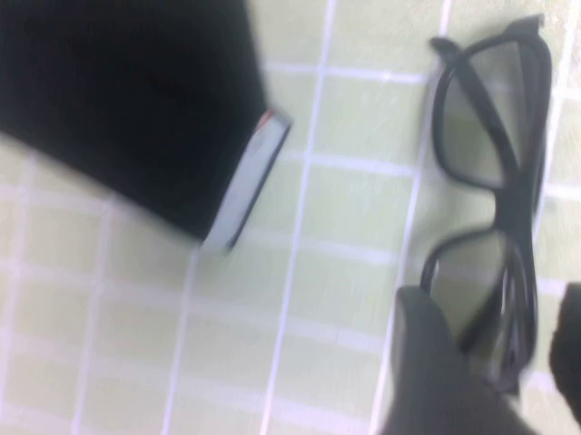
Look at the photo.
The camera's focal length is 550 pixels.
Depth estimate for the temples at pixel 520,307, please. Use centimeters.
22.5 cm

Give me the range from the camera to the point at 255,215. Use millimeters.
256 mm

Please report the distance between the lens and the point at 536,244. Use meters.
0.223 m

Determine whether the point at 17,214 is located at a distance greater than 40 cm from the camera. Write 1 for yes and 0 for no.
0

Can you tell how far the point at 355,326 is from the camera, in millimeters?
245 mm

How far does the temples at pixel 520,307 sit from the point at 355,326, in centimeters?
6.8 cm

